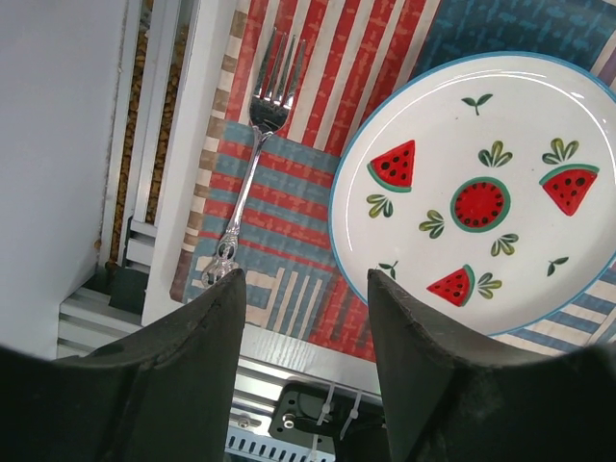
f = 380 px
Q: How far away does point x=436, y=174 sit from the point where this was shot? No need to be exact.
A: That's 26 centimeters.
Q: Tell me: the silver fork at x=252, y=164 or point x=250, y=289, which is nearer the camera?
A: The silver fork at x=252, y=164 is nearer.
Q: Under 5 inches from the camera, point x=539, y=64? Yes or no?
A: No
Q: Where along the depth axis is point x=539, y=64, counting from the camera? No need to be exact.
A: Looks like 22 centimeters.
